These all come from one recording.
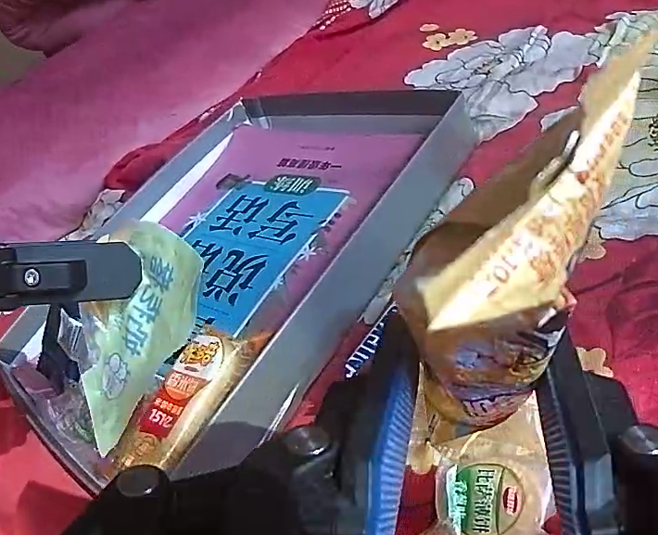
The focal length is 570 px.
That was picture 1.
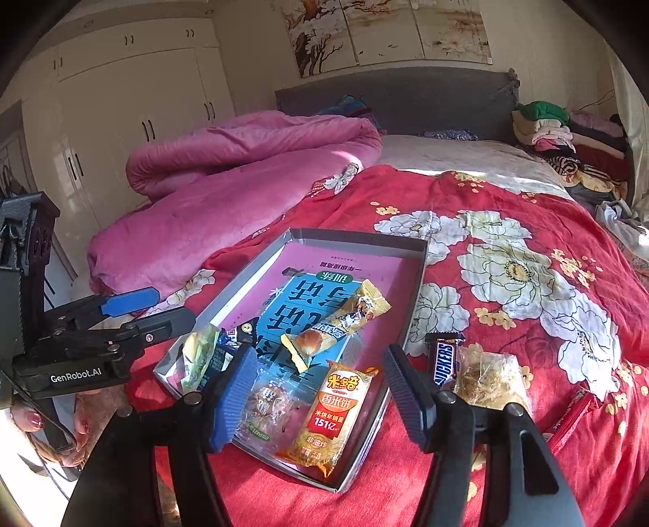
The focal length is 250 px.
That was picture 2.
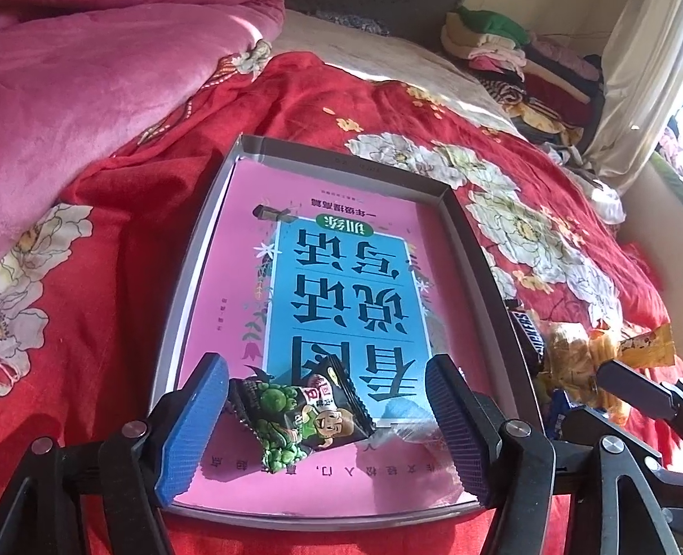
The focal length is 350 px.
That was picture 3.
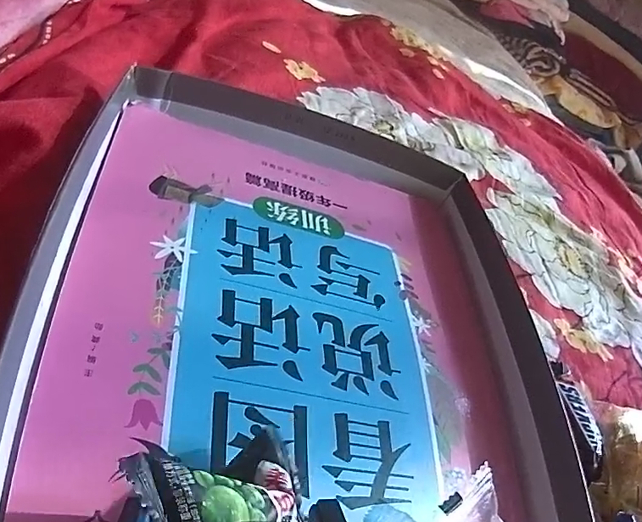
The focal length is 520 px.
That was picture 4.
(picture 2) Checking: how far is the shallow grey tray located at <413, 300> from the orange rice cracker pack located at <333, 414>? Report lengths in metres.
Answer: Roughly 0.140 meters
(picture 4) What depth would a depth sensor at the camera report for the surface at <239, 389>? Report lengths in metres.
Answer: Roughly 0.189 meters
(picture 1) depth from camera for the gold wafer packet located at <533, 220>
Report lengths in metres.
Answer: Roughly 0.080 meters
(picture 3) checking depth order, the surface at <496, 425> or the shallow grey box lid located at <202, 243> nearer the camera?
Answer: The surface at <496, 425>
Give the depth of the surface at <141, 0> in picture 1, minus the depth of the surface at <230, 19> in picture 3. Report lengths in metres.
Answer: 0.347 meters
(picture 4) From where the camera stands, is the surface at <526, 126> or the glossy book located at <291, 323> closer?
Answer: The glossy book located at <291, 323>
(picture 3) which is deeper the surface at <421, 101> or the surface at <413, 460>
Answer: The surface at <421, 101>
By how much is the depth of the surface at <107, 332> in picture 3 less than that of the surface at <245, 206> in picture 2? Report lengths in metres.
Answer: 0.299 meters
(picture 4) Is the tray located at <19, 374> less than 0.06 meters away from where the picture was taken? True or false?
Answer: False
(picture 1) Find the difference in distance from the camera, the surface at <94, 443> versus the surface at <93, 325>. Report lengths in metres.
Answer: Roughly 0.059 meters
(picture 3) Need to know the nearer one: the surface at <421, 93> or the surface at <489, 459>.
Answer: The surface at <489, 459>
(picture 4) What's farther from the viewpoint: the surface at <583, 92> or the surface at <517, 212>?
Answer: The surface at <583, 92>
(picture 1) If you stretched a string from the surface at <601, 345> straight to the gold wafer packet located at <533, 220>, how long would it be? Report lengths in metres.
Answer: Roughly 0.138 meters
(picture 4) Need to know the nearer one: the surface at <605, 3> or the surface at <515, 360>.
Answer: The surface at <515, 360>
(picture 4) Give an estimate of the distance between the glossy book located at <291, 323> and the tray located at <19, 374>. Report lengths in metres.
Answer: Roughly 0.115 meters
